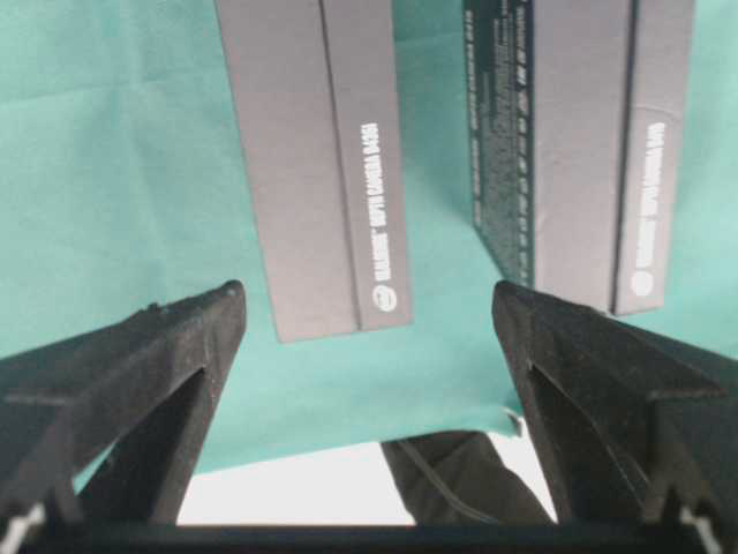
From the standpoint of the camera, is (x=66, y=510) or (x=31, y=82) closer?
(x=66, y=510)

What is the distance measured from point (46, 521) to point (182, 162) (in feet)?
0.828

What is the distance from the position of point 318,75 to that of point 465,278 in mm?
178

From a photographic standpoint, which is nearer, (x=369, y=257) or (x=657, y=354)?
(x=657, y=354)

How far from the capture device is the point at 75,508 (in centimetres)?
9.4

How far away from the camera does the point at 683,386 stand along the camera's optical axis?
9.7 centimetres

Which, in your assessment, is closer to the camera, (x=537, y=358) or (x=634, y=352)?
(x=634, y=352)

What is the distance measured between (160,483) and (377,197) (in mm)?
146

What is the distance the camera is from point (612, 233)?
27.2 cm

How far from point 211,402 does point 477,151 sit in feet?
0.705

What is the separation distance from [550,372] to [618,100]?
0.153 metres

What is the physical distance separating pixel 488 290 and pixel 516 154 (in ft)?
0.407

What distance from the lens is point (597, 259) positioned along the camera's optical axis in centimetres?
27.7

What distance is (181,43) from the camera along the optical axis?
298mm

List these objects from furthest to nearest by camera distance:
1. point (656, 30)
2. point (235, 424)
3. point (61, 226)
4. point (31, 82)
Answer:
1. point (235, 424)
2. point (61, 226)
3. point (31, 82)
4. point (656, 30)

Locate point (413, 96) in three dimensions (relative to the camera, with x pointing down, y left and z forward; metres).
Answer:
(-0.078, -0.025, 0.328)

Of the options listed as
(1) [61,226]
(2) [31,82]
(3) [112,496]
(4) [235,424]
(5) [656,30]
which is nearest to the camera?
(3) [112,496]

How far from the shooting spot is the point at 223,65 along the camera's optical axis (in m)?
0.305

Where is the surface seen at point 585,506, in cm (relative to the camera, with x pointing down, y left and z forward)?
(3.9, -3.8, 12.1)

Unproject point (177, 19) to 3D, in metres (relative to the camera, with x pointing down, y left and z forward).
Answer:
(-0.101, 0.072, 0.293)

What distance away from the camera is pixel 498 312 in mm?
158

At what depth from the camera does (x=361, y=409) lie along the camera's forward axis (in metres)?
0.413

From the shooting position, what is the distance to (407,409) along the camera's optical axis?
417 millimetres
